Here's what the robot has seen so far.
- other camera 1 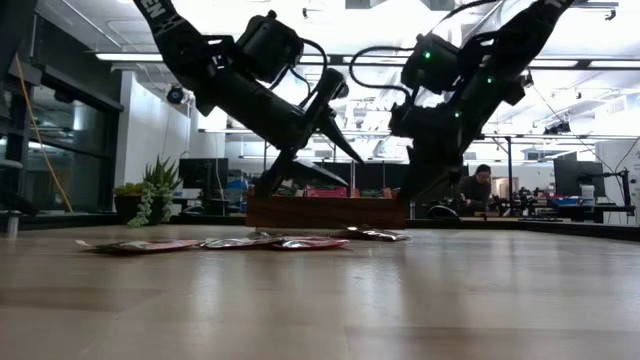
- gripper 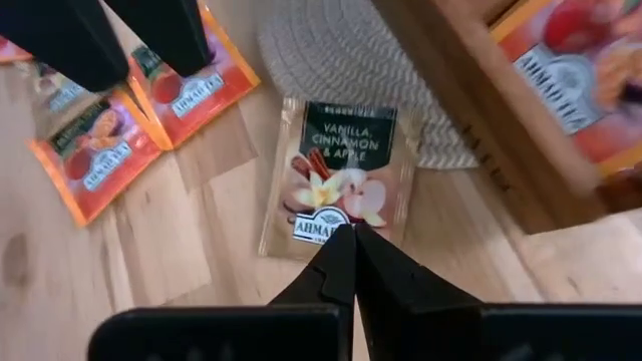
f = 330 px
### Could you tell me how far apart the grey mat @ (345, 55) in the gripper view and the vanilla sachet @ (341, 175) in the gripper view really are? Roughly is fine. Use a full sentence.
In the real scene, the grey mat @ (345, 55) in the gripper view and the vanilla sachet @ (341, 175) in the gripper view are separated by 7 cm, point to point.

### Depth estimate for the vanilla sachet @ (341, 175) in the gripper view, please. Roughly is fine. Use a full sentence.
The vanilla sachet @ (341, 175) in the gripper view appears at a camera distance of 15 cm.

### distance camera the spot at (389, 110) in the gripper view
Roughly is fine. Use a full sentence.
Along the camera's viewing axis, the spot at (389, 110) in the gripper view is 15 cm out.

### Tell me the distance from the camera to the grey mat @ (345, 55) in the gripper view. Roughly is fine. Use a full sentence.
Measured from the camera, the grey mat @ (345, 55) in the gripper view is 17 cm away.

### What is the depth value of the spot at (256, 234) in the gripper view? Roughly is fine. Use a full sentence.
The distance from the camera to the spot at (256, 234) in the gripper view is 16 cm.

